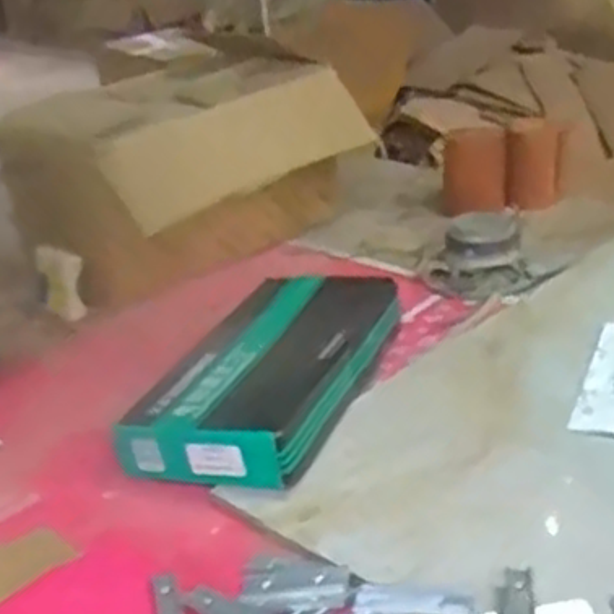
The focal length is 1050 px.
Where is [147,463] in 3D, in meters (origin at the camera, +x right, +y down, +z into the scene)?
(-0.129, 0.127, 0.841)

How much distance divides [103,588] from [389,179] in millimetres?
744

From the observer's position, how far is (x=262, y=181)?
46.65 inches

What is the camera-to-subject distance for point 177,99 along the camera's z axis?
1210mm

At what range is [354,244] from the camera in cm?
131.4

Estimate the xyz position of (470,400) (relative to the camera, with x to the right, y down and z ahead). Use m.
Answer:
(0.142, 0.081, 0.910)

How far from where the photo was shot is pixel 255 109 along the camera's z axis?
1.174 meters

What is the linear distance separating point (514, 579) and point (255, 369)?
0.312 metres

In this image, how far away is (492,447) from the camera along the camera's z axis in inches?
33.15

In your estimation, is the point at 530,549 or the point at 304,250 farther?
the point at 304,250

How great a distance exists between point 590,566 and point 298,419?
0.820 ft

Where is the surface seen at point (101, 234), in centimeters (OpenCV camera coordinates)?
(-21.6, -7.5, 111.6)

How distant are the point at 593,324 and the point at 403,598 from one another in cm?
41.3

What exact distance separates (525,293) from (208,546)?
474 mm

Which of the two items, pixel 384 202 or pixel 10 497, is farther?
pixel 384 202

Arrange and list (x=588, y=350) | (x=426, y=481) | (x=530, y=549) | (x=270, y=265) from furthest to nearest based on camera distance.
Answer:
1. (x=270, y=265)
2. (x=588, y=350)
3. (x=426, y=481)
4. (x=530, y=549)

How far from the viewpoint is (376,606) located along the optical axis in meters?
0.695

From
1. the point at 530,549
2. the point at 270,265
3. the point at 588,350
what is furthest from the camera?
the point at 270,265

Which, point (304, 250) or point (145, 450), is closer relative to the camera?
point (145, 450)

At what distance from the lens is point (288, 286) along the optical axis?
1.050 meters

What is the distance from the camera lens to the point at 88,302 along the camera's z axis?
45.32 inches

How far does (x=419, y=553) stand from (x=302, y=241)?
0.629m

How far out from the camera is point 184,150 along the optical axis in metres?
1.137
